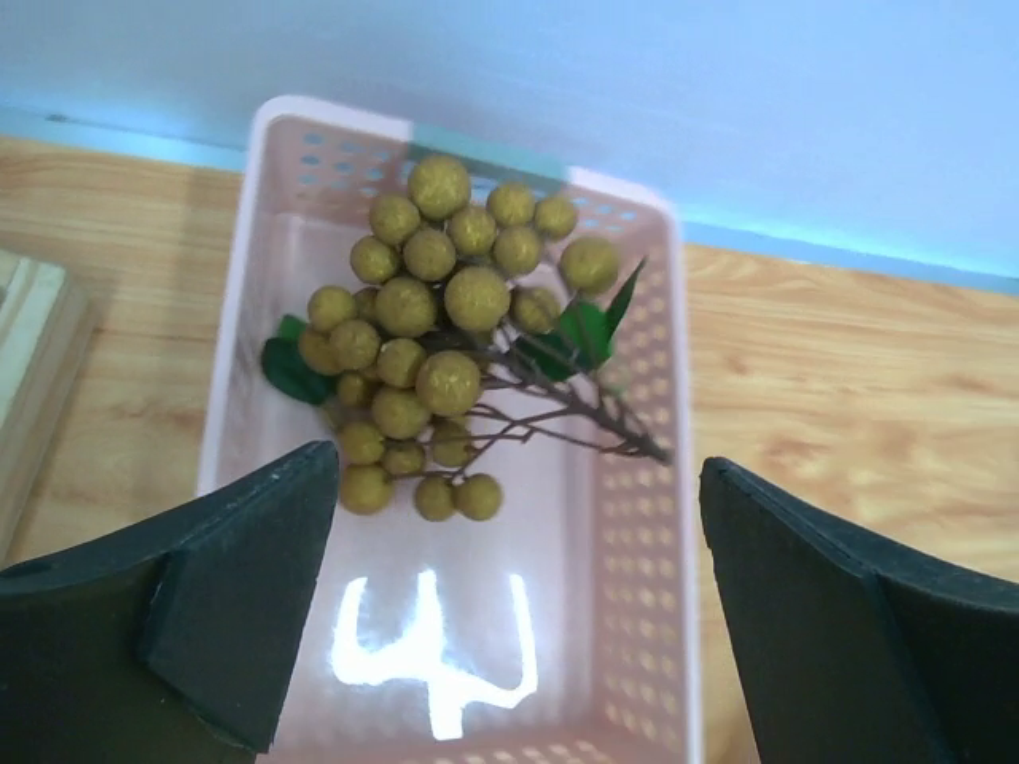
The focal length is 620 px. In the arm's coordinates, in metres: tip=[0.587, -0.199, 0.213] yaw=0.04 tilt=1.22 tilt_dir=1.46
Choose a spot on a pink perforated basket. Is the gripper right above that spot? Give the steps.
Pink perforated basket: pixel (637, 605)
Where the gripper would land: (380, 528)
Gap right in the picture ≈ 0.125 m
Gap up in the picture ≈ -0.035 m
Picture right, in the arm's axes = (cos(yaw), sin(yaw)) = (cos(0.04), sin(0.04)) = (0.999, 0.040)
Picture up, in the arm's axes = (-sin(yaw), cos(yaw)) = (-0.040, 0.999)
Move = gap right · picture right + gap up · picture up = 0.125 · (0.999, 0.040) + (-0.035) · (-0.040, 0.999) = (0.126, -0.030) m
Target = tip + move = (0.587, -0.199) + (0.126, -0.030) = (0.713, -0.229) m
Length of the move = √(0.126² + (-0.030)²) = 0.130 m
Lined up (within 0.02 m)? 0.130 ≥ 0.02, so no
